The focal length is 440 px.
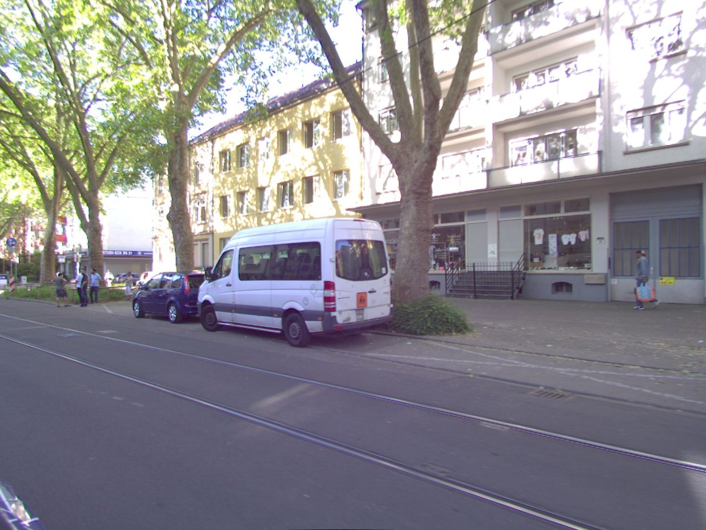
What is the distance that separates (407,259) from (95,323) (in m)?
11.0

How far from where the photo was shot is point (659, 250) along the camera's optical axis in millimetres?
16207

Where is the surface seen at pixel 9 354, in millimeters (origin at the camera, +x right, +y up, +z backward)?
(-6762, -1714, -8523)

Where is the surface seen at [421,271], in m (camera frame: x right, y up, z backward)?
(1.64, -0.16, -10.62)

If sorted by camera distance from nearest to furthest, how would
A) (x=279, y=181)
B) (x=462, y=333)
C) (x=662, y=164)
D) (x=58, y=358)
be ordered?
(x=58, y=358) < (x=462, y=333) < (x=662, y=164) < (x=279, y=181)

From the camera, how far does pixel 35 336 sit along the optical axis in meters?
11.2

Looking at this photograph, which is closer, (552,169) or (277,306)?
(277,306)

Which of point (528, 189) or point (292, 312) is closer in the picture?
point (292, 312)

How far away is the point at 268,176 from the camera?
1249 inches

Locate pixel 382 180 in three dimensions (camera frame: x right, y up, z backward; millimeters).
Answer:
(1684, 4664, -25026)

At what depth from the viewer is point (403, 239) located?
35.6ft

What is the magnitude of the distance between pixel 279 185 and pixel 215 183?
28.8 ft

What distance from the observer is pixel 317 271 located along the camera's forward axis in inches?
343

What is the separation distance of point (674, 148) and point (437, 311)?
12.2 meters

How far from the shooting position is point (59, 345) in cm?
955

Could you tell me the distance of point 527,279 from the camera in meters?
19.0

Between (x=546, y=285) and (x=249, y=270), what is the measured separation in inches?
524

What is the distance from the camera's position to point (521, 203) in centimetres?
1933

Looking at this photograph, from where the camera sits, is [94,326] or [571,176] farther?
[571,176]

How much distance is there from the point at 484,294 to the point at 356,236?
38.5ft

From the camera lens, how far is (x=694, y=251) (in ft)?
51.1

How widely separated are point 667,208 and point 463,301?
8088mm

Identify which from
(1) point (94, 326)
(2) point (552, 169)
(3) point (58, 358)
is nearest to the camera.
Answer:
(3) point (58, 358)
